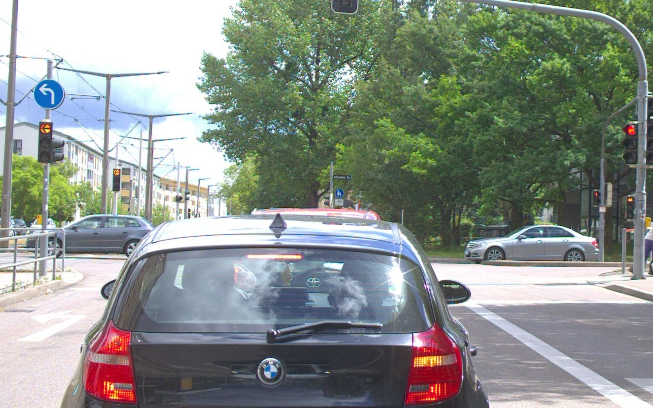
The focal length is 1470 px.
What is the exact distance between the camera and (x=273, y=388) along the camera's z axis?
5258mm

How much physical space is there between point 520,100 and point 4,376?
4584cm

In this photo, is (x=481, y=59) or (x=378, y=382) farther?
(x=481, y=59)

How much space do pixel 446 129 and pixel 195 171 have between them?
11.8 m

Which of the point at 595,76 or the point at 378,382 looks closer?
the point at 378,382

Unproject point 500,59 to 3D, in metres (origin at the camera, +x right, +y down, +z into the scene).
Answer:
(7.09, -5.86, 59.88)

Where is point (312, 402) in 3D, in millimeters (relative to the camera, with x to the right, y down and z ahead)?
(-51, 708, 5281)

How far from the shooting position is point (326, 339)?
5.35 meters

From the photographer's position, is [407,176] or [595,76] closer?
[595,76]

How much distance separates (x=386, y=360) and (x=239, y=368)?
1.80 feet

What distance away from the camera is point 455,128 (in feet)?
217

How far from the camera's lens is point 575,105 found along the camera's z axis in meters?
56.3

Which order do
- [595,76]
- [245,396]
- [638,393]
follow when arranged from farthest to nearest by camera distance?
[595,76], [638,393], [245,396]

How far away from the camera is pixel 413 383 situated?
538 cm

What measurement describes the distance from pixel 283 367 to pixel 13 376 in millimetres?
7653

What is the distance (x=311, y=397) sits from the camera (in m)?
5.31

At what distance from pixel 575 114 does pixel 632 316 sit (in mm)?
36345

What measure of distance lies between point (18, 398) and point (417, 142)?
54008mm

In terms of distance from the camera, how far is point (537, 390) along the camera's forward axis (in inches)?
475

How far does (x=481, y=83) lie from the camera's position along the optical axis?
65233 mm

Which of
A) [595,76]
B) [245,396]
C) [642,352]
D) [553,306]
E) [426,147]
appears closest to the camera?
[245,396]

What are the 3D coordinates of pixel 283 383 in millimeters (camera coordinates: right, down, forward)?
(-153, 640, 5278)

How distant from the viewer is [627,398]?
11631 mm
